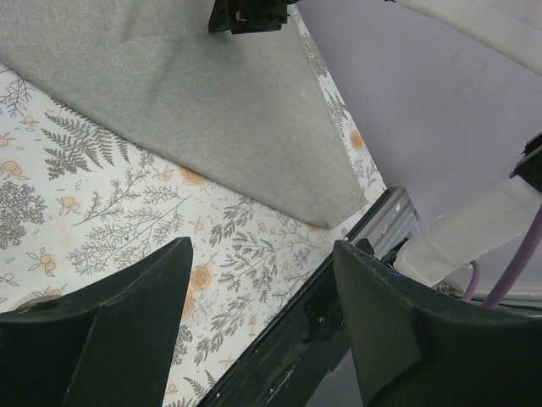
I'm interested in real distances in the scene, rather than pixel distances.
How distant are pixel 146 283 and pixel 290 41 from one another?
0.600m

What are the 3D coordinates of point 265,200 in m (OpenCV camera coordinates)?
(0.002, -0.009, 0.496)

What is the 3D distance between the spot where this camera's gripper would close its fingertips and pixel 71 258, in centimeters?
27.0

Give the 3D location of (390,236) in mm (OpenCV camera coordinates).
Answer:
(259, 60, 678)

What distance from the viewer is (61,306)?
0.239 feet

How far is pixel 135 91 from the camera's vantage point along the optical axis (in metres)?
0.405

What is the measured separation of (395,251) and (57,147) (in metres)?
0.445

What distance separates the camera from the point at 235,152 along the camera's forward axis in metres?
0.479

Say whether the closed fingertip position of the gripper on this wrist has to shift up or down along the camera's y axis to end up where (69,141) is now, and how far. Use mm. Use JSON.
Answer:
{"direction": "up", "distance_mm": 88}

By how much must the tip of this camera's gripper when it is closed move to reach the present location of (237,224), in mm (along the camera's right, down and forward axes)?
(-36, 6, 311)

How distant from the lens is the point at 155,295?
0.102m

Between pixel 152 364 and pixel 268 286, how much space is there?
381 mm

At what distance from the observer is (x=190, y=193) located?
0.426m

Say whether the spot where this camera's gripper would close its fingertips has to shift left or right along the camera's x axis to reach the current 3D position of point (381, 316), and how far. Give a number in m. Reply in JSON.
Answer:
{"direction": "right", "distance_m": 0.033}

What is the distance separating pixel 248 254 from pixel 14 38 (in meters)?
0.358

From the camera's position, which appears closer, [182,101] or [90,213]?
[90,213]

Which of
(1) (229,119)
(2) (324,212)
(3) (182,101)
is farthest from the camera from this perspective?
(2) (324,212)

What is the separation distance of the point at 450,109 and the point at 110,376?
66.1cm

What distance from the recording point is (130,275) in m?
0.097

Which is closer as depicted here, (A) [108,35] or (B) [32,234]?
(B) [32,234]

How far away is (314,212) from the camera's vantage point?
55.4cm

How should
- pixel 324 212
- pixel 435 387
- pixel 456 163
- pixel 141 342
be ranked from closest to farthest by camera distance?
pixel 435 387 → pixel 141 342 → pixel 324 212 → pixel 456 163

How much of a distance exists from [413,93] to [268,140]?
0.989ft

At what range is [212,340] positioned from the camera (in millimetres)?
408

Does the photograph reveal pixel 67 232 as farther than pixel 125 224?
No

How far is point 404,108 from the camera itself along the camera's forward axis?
634mm

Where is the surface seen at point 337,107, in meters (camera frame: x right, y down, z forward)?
(0.142, -0.193, 0.645)
